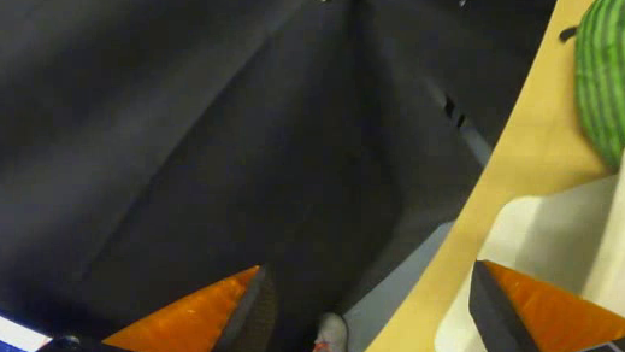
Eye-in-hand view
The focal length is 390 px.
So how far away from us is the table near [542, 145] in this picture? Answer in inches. 19.5
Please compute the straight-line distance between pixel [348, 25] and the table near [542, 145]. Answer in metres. 0.589
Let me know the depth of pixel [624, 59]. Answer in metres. 0.314
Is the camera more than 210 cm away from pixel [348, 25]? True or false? false
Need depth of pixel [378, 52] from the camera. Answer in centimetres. 95.6
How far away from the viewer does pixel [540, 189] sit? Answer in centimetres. 46.8
